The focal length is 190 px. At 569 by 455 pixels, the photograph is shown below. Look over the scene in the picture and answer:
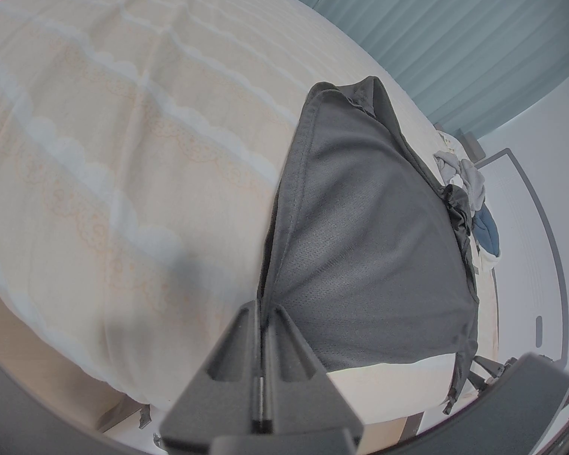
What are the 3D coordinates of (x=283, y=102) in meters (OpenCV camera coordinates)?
(0.002, -0.118, 0.163)

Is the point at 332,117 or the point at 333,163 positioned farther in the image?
the point at 332,117

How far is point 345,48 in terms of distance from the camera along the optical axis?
46.5cm

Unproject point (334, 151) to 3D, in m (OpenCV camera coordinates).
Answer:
(0.053, -0.076, 0.187)

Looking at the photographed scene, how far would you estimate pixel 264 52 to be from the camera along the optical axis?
180mm

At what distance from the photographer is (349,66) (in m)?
0.364

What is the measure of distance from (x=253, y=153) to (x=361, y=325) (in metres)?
0.152

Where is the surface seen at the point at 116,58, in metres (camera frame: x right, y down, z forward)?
(-0.122, -0.124, 0.077)

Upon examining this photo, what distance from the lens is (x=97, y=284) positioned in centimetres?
5.8

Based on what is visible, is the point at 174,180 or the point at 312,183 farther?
the point at 312,183

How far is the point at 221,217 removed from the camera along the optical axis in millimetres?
100

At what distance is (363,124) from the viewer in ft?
0.843

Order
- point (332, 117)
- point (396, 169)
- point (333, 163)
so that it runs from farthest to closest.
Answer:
point (396, 169) → point (332, 117) → point (333, 163)

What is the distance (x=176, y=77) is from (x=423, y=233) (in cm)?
34.6

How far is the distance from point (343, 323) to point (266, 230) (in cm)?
8.8

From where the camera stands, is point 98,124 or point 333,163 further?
point 333,163

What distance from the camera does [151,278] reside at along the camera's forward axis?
0.073 meters

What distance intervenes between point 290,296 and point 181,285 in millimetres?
65

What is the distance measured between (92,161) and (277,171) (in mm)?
114

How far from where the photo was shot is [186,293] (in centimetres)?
8.1

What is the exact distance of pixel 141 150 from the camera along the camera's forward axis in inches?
3.24

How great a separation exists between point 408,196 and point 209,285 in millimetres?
297

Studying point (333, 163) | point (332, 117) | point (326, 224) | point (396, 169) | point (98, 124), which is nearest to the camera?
point (98, 124)
